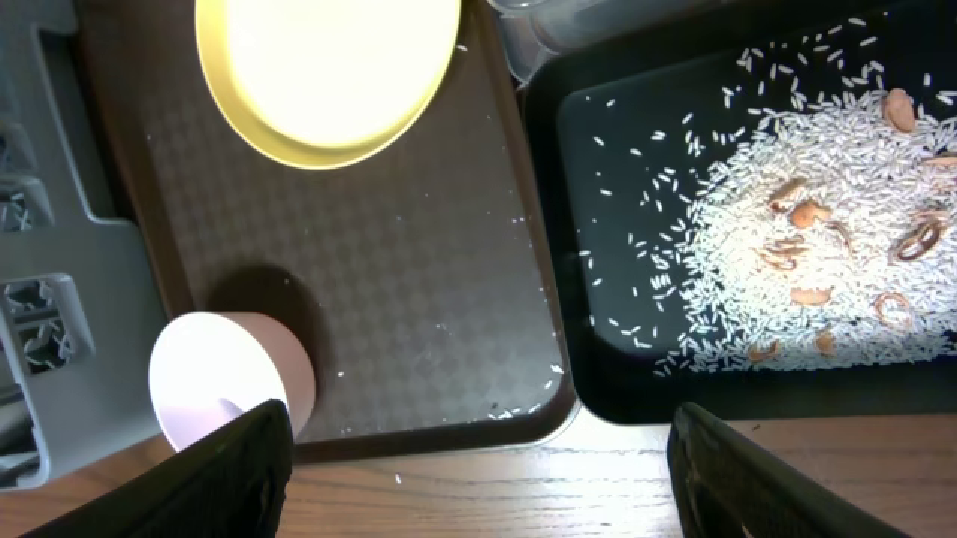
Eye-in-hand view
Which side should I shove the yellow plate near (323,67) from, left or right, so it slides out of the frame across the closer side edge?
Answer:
right
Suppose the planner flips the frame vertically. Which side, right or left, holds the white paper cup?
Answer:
left
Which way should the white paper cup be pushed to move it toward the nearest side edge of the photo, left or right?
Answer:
left
